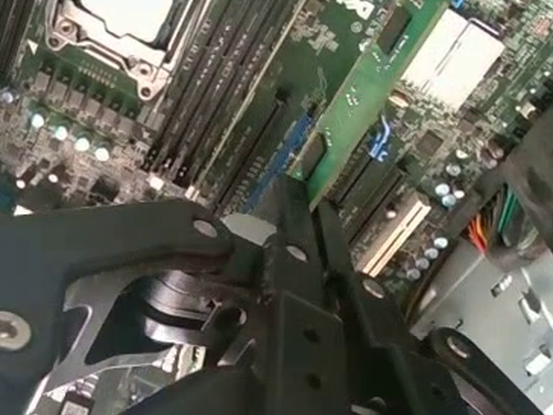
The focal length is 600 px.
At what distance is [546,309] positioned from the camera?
280 millimetres

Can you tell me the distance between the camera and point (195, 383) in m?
0.084

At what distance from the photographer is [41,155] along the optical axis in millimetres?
365

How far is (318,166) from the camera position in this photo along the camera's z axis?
173 mm

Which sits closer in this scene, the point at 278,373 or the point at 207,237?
the point at 278,373

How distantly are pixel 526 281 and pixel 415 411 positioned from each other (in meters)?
0.238

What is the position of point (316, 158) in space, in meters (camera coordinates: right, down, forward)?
(0.011, -0.014, 0.175)

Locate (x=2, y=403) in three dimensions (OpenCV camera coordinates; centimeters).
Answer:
(-3.2, 2.3, 6.9)

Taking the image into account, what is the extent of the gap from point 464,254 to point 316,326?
28.8 centimetres

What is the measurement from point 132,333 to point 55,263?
2.6 centimetres

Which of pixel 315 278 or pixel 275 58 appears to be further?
pixel 275 58

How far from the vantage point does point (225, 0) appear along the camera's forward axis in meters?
0.316

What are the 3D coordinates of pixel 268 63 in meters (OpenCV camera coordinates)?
(-0.005, -0.078, 0.332)

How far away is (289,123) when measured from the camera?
0.348 metres

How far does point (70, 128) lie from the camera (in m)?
0.355

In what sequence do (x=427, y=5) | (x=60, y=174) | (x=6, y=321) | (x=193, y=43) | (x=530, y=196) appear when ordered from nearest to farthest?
(x=6, y=321)
(x=427, y=5)
(x=530, y=196)
(x=193, y=43)
(x=60, y=174)

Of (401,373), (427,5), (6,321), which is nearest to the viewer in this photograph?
(6,321)

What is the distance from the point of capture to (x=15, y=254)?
0.086 meters

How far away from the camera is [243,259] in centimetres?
12.5

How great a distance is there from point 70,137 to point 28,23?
0.067 metres

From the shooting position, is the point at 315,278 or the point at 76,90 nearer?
the point at 315,278

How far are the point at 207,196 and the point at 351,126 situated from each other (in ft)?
0.691

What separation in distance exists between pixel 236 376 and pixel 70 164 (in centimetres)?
30.8
